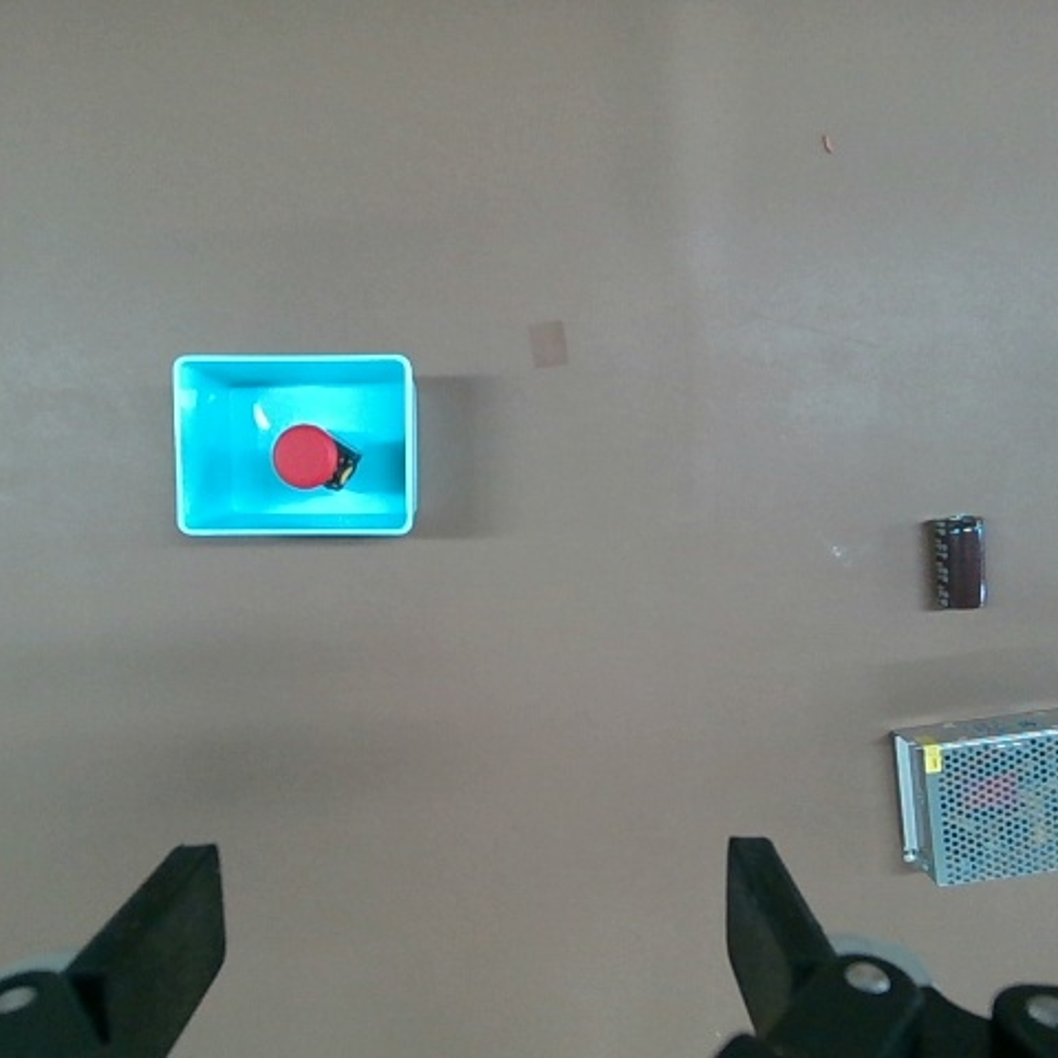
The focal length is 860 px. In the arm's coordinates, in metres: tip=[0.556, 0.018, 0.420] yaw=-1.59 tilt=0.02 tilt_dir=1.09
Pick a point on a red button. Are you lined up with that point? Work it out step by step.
Red button: at (305, 457)
Spot straight below the gripper: (528, 578)
Gap right in the image ≈ -0.130 m
Gap up in the image ≈ 0.086 m
Image right, in the arm's axes = (cos(yaw), sin(yaw)) = (cos(-1.59), sin(-1.59)) = (-0.019, -1.000)
Image up, in the arm's axes = (-sin(yaw), cos(yaw)) = (1.000, -0.019)
Move = gap right · image right + gap up · image up = -0.130 · (-0.019, -1.000) + 0.086 · (1.000, -0.019) = (0.088, 0.128) m
New position = tip + move = (0.556, 0.018) + (0.088, 0.128) = (0.644, 0.146) m
Length of the move = √(0.088² + 0.128²) = 0.155 m
Lined up (within 0.02 m)? 0.155 ≥ 0.02, so no
